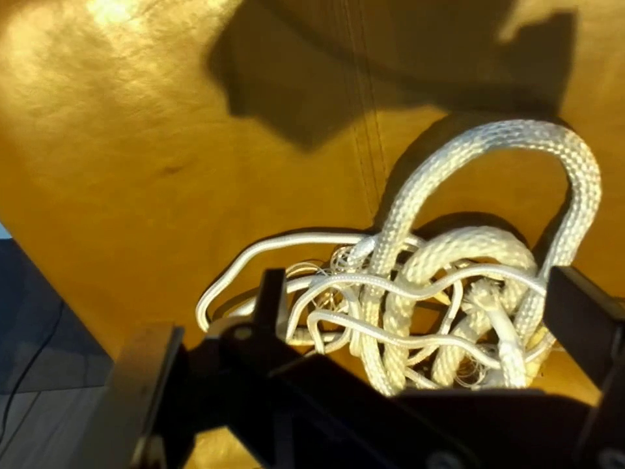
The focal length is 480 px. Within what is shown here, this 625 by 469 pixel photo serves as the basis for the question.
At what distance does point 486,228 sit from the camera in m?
0.26

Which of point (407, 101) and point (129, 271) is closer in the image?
point (407, 101)

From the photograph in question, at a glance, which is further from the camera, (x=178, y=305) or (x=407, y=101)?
(x=178, y=305)

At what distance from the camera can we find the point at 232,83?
0.24 metres

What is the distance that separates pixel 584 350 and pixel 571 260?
0.15 metres

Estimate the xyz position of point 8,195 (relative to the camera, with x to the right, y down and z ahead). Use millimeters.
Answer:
(-171, -22, 277)

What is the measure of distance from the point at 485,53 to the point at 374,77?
52 millimetres

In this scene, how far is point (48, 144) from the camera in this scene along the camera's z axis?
0.26m

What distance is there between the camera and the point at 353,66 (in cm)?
22.7

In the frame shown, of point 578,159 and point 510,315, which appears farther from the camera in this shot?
point 510,315

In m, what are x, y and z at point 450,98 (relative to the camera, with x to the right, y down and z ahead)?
(0.068, -0.067, 0.232)

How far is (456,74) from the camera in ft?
0.74

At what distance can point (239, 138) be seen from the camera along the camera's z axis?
254 millimetres

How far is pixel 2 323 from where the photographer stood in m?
1.43

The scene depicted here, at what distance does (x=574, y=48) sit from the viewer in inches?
8.40

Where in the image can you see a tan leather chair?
(176, 170)

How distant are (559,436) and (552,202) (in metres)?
0.21

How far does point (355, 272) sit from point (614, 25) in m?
0.17
